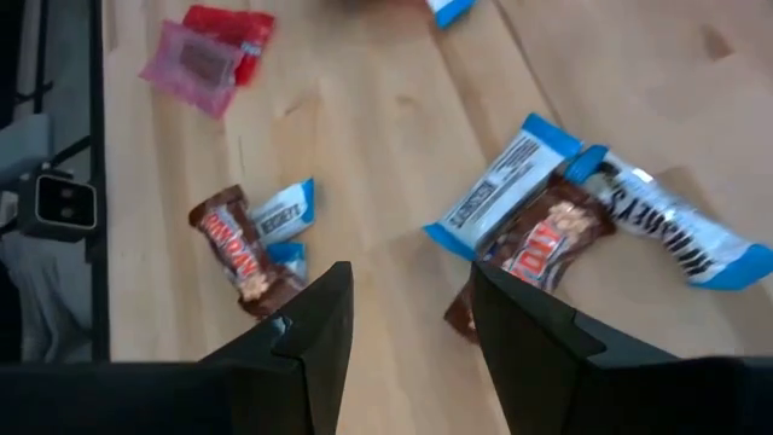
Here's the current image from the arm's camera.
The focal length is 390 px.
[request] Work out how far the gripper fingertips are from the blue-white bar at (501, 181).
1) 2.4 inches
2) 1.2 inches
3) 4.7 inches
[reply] 3) 4.7 inches
